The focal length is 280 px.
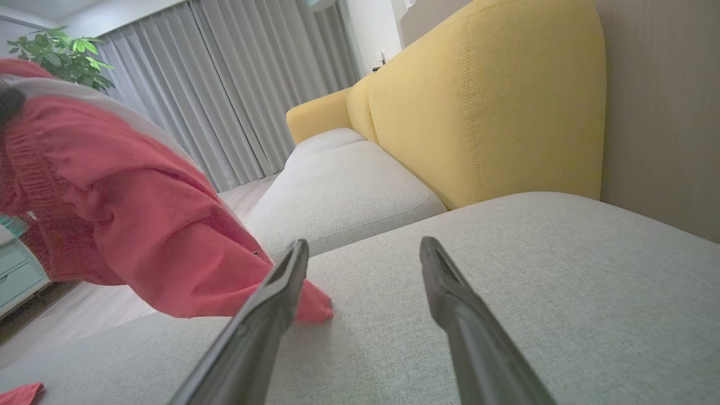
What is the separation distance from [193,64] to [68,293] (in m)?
2.613

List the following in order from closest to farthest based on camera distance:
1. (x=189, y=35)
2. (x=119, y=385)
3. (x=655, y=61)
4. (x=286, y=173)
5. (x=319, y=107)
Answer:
(x=119, y=385)
(x=655, y=61)
(x=286, y=173)
(x=319, y=107)
(x=189, y=35)

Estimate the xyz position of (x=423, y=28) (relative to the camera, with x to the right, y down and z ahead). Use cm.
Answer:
(30.4, -94.5, 130.8)

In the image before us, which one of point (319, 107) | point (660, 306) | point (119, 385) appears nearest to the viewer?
point (660, 306)

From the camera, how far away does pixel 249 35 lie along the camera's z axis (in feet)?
10.010

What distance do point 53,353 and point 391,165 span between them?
88.1 centimetres

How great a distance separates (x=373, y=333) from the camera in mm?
261

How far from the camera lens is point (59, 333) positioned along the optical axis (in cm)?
135.5

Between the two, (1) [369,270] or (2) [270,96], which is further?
(2) [270,96]

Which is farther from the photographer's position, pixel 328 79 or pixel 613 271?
pixel 328 79

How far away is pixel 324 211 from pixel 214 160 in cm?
341.8

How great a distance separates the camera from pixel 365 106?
1590 millimetres

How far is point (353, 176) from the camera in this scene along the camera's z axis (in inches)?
34.09

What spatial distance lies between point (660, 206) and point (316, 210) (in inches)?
27.81

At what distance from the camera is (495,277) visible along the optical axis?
0.927ft

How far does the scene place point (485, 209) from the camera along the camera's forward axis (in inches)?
16.46

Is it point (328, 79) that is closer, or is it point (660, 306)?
point (660, 306)

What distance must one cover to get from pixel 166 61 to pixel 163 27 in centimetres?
34.4

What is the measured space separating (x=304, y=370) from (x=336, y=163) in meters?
0.960

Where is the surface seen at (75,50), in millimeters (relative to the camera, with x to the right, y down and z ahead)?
(-2602, -1592, 2355)

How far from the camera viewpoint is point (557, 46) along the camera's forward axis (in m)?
0.473

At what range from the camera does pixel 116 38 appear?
2886 millimetres

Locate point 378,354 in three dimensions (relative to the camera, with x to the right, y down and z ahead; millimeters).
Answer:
(15, 112, 239)
